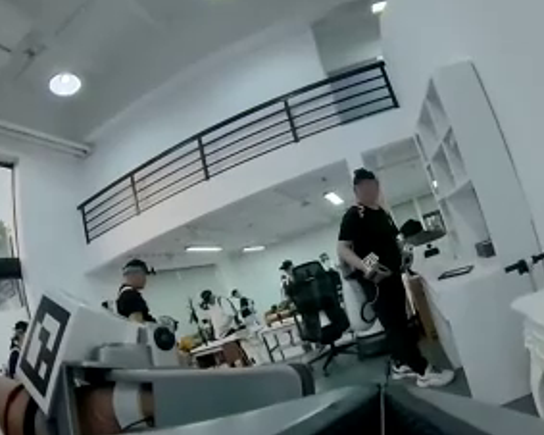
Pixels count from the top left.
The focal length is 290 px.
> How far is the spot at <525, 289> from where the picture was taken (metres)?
It's about 1.039 metres away.
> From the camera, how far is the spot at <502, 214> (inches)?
45.3 inches.
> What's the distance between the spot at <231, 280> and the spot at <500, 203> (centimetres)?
roughly 500.6 centimetres
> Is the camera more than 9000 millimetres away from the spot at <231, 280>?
No
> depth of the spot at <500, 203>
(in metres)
The depth is 1.158 metres.
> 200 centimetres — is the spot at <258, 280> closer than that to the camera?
No
